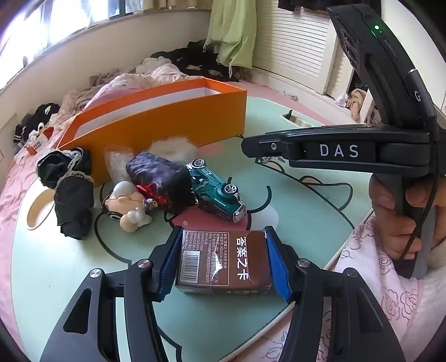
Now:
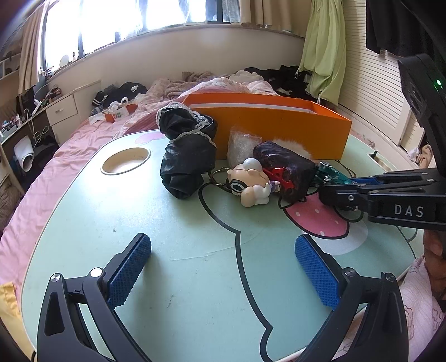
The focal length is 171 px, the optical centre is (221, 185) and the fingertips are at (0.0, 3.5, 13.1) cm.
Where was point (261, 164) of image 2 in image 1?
[133, 183]
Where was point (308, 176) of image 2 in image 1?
[182, 184]
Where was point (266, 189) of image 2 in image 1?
[139, 212]
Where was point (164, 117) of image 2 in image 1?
[41, 169]
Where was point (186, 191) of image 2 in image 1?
[79, 234]
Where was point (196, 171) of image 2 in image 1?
[79, 214]
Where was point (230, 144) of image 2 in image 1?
[108, 167]
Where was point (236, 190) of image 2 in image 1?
[116, 220]
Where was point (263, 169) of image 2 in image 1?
[138, 187]
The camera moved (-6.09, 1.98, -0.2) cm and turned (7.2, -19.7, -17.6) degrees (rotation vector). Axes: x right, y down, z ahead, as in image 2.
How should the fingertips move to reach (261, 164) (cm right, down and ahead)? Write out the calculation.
Same point in image 1: (133, 183)
Lens distortion: too large to triangulate
Depth ≈ 15.2 cm
Right of the camera = (x - centre x) · depth / focal length = (261 - 221) · 15.2 / 171 = 3.6 cm
Down from the camera = (y - centre y) · depth / focal length = (164 - 185) · 15.2 / 171 = -1.9 cm
Offset = (right, down, depth) - fingertips = (3.6, -1.9, 15.2) - (0.0, 3.5, 13.1) = (3.6, -5.4, 2.1) cm
Between the fingers? no
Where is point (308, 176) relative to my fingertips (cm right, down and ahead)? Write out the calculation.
Same point in image 1: (182, 184)
Lens distortion: too large to triangulate
Depth ≈ 13.0 cm
Right of the camera ≈ 7.3 cm
Down from the camera ≈ -0.7 cm
Offset = (right, down, depth) - fingertips = (7.3, -0.7, 13.0) - (0.0, 3.5, 13.1) = (7.3, -4.2, -0.1) cm
Between the fingers? no
